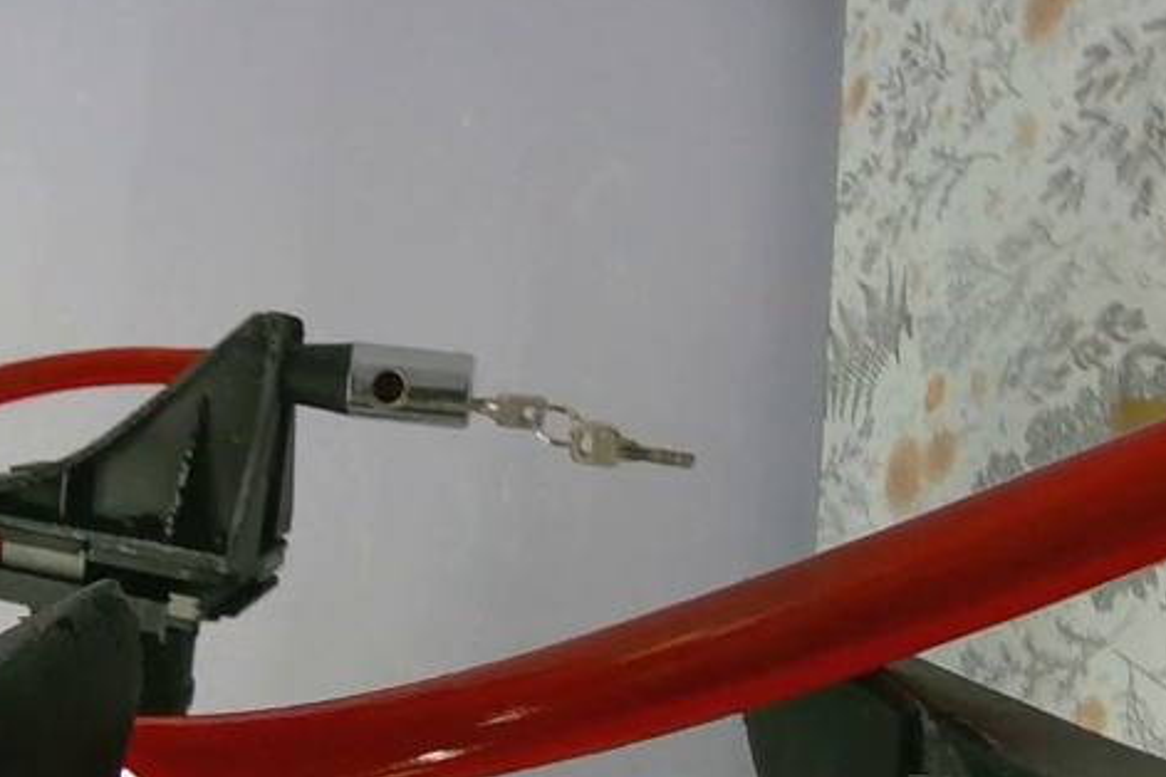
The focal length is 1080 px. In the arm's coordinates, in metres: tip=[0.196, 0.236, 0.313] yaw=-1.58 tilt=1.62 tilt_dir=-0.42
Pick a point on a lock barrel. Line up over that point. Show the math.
Lock barrel: pixel (402, 384)
Where the gripper would land: right of the image
Offset right in the image: about -0.045 m
Offset up in the image: about 0.190 m
Image right, in the arm's axes = (cos(yaw), sin(yaw)) = (cos(-1.58), sin(-1.58)) = (-0.009, -1.000)
Image up, in the arm's axes = (-sin(yaw), cos(yaw)) = (1.000, -0.009)
Move = offset right * image right + offset up * image up = -0.045 * (-0.009, -1.000) + 0.190 * (1.000, -0.009) = (0.190, 0.043) m
Target = tip + move = (0.196, 0.236) + (0.190, 0.043) = (0.386, 0.279) m
Length of the move = sqrt(0.190^2 + 0.043^2) = 0.195 m
Lined up already (within 0.02 m)? 0.195 >= 0.02, so no
